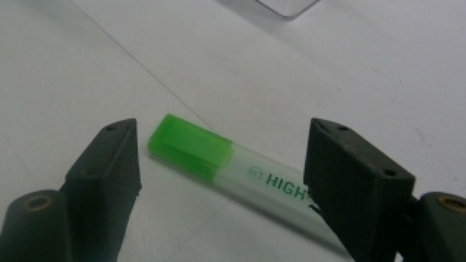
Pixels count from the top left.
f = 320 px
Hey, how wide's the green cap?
0.9 inches.
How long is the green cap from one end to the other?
1.6 inches.
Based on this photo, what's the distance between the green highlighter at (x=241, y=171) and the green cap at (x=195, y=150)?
1.0 inches.
